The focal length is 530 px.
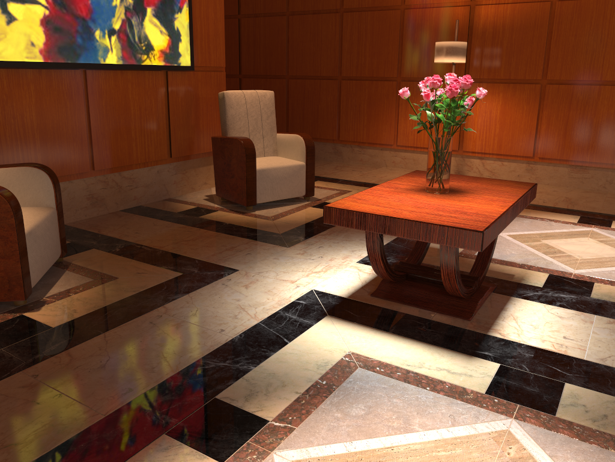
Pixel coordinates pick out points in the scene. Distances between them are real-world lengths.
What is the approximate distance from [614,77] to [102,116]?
15.4 feet

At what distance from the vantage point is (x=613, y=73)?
5.13 m

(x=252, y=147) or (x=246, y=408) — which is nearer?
(x=246, y=408)

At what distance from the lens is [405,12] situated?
20.0 ft

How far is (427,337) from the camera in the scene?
2.34 meters

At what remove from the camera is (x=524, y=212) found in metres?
4.52

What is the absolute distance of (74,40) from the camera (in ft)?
12.3

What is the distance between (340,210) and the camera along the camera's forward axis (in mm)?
2386

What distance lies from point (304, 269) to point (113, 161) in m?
2.02

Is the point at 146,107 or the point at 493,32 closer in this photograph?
the point at 146,107

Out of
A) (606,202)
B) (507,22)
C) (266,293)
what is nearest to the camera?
(266,293)

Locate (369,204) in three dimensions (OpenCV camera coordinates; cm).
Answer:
(29, -3, 247)

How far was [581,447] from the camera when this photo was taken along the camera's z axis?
1.66 metres

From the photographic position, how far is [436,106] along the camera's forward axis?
266 centimetres

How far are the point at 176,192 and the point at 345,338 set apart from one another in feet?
9.95

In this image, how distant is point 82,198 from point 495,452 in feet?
11.4

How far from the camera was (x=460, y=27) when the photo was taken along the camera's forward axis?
5805 millimetres

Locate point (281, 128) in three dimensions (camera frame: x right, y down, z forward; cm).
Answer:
(-36, -112, 734)

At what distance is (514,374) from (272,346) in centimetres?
97

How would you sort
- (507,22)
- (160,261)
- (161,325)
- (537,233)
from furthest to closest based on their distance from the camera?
(507,22), (537,233), (160,261), (161,325)

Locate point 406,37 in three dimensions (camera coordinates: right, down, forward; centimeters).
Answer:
(114, -199, 615)

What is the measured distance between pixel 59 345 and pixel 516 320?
6.72 feet

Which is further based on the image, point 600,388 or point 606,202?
point 606,202
